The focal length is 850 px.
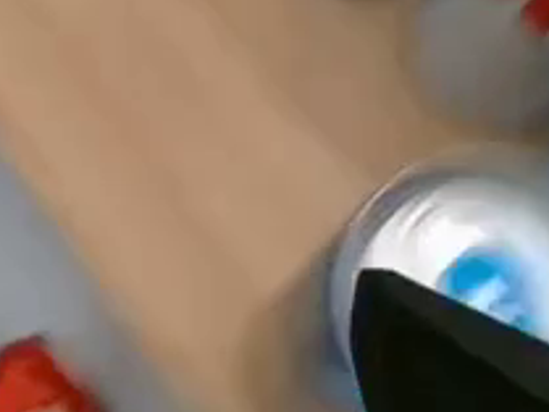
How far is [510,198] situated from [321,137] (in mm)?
146

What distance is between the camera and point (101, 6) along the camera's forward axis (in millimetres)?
312

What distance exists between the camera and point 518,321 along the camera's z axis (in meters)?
0.162

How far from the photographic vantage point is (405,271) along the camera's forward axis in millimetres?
163

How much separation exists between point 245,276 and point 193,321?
2.3 centimetres

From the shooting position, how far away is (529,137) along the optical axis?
1.026ft

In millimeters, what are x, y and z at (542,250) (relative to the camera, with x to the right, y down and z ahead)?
(45, 8, 167)

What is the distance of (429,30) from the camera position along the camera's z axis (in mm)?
299

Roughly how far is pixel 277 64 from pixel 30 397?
0.172 metres

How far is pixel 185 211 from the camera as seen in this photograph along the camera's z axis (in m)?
0.297

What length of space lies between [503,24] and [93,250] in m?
0.144

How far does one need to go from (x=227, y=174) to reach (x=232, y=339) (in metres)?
0.057

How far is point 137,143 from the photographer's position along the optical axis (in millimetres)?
301

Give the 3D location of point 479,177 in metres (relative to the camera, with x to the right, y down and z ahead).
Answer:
(0.036, -0.006, 0.170)

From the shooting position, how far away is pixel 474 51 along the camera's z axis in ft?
0.913

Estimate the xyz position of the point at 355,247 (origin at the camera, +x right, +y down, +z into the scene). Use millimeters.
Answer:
(14, 8, 167)

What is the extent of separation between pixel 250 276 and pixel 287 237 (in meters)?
0.019

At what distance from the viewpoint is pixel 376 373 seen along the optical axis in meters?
0.111
